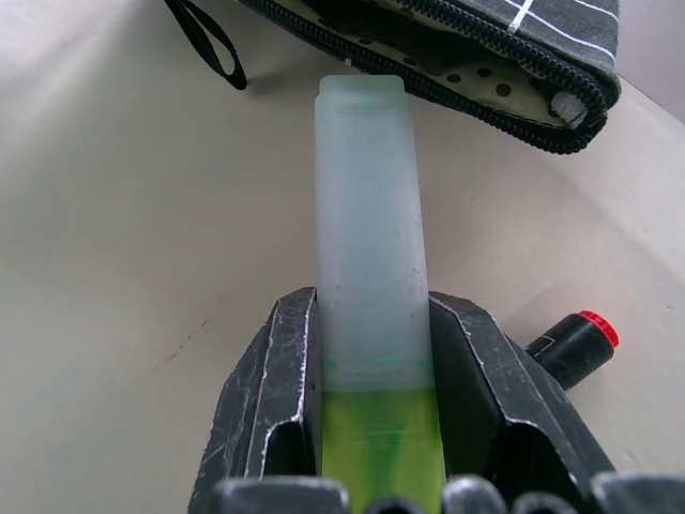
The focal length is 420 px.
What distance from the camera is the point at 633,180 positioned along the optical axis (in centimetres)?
18.0

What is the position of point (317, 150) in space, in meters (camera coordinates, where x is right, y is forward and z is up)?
(-0.005, 0.099, 0.025)

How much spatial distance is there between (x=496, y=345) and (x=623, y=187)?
0.499 ft

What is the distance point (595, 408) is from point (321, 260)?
0.122 meters

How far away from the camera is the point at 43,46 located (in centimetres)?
21.0

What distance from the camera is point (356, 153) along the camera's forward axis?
3.72 inches

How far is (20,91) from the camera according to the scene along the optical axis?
20.3cm

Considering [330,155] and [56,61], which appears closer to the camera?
[330,155]

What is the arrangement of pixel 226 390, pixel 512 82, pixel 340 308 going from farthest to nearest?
1. pixel 512 82
2. pixel 340 308
3. pixel 226 390

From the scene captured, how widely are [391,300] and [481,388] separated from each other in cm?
2.8

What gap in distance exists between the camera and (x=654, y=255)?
0.552 ft

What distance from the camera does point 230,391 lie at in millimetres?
63

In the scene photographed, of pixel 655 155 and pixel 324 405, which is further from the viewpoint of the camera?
pixel 655 155

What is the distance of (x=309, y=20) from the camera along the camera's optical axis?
0.457ft

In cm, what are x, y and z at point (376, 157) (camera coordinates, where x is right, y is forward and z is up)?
(0.9, 9.4, 2.2)

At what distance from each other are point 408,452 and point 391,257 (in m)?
0.038

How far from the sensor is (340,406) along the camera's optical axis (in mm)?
81

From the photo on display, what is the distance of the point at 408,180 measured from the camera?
95 mm

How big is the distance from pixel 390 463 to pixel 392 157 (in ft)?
0.207

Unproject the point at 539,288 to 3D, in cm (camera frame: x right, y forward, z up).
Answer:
(7.8, 16.2, -1.2)

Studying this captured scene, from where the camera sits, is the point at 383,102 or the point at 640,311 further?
the point at 640,311

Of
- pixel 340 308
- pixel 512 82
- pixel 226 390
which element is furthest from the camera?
pixel 512 82
